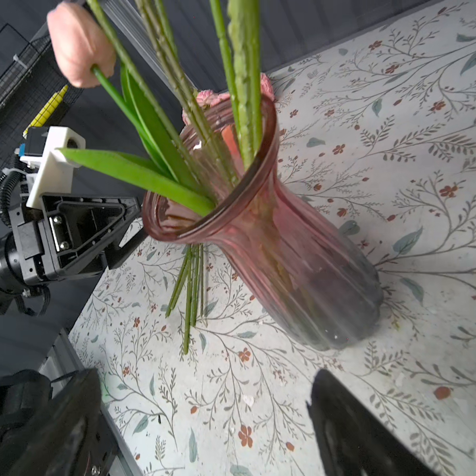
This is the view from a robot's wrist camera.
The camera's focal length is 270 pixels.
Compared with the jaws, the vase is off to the right.
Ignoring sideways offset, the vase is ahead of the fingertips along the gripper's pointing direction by 9.2 centimeters.
